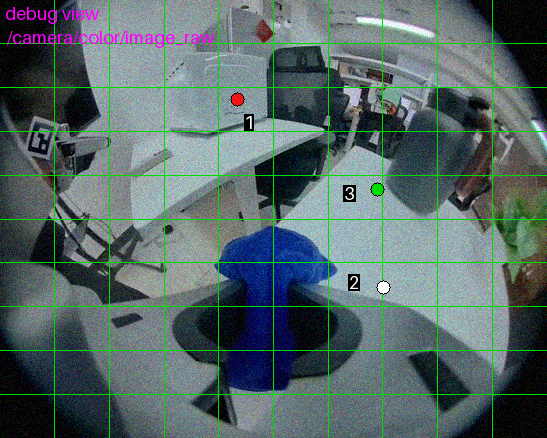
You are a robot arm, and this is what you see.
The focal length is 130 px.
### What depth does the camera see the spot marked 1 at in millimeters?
331mm

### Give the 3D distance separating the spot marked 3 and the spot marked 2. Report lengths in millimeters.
188mm

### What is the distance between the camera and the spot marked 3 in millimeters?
208mm

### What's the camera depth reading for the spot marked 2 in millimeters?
105mm

